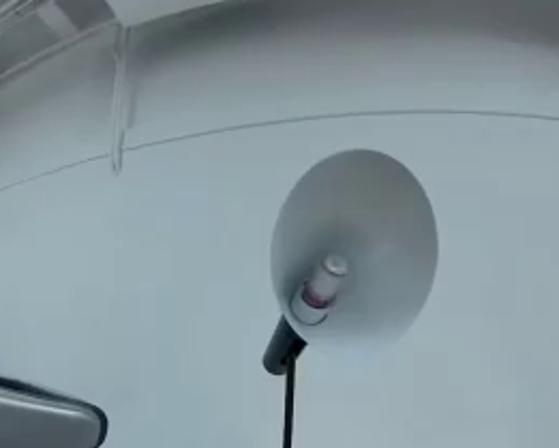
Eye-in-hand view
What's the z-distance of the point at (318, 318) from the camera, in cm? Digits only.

31.4

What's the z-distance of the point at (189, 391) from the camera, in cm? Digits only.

111.1

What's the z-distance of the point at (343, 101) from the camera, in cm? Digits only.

147.5

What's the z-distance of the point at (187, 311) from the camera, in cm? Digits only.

123.0

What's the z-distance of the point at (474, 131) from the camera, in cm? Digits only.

133.8

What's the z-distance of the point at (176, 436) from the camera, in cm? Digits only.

104.9

